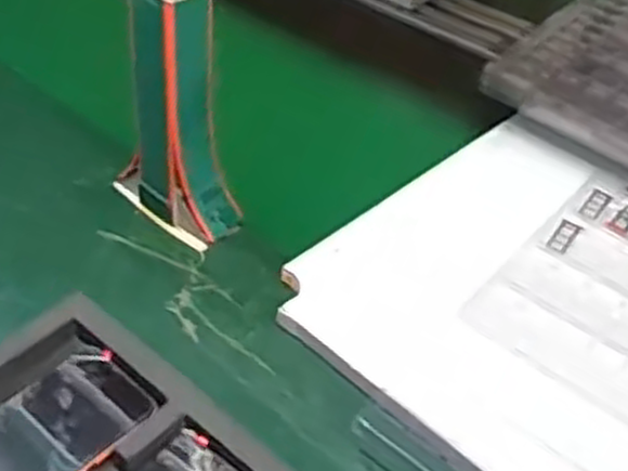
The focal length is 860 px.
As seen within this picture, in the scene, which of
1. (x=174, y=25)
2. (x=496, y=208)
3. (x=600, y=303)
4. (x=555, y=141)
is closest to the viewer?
(x=174, y=25)

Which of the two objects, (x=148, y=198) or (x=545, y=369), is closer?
(x=545, y=369)

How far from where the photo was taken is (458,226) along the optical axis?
28.81 inches

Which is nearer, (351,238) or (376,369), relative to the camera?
(376,369)

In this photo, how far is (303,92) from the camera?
116.3 cm

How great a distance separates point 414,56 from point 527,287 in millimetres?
505

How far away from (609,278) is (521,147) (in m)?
0.170

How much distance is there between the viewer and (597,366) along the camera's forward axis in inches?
25.12

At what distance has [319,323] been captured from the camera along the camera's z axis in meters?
0.645

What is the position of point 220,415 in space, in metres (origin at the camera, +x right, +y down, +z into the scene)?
(-0.062, 0.119, 0.566)

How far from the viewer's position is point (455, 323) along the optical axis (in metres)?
0.664

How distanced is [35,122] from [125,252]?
37.3cm

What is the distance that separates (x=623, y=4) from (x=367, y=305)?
554mm

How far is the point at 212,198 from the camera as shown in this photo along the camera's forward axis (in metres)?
0.723

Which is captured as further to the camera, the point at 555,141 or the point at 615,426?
the point at 555,141

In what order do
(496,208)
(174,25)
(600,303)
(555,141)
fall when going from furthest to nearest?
(555,141), (496,208), (600,303), (174,25)

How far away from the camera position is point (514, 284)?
27.08 inches

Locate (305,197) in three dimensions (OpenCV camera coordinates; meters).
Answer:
(-0.012, -0.051, 1.162)

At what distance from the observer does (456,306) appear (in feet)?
2.212

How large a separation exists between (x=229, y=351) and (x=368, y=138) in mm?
560

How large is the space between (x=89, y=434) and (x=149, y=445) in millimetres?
41

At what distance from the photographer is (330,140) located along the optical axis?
3.797ft

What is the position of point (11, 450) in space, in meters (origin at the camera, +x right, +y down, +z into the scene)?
(-0.196, 0.139, 0.542)
